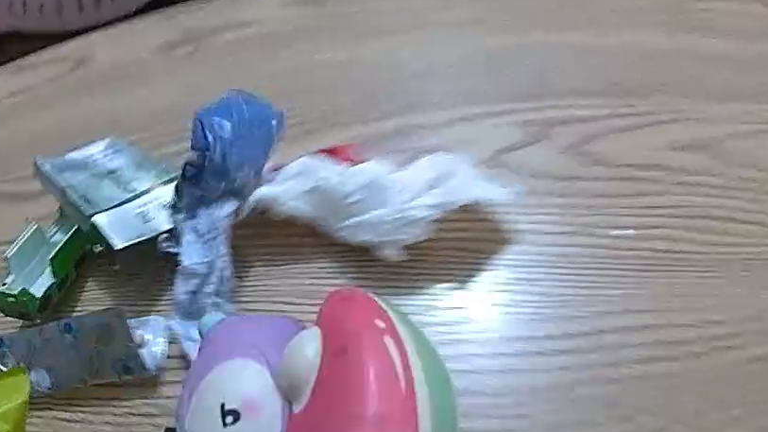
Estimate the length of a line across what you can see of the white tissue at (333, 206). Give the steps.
Real size ≈ 10.9 cm
Endpoints: (247, 207), (491, 205)
Size in pixels = √((491 - 247)² + (207 - 205)²) = 244 px
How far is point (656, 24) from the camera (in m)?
0.281
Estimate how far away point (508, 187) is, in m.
0.247
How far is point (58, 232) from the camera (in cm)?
29.3
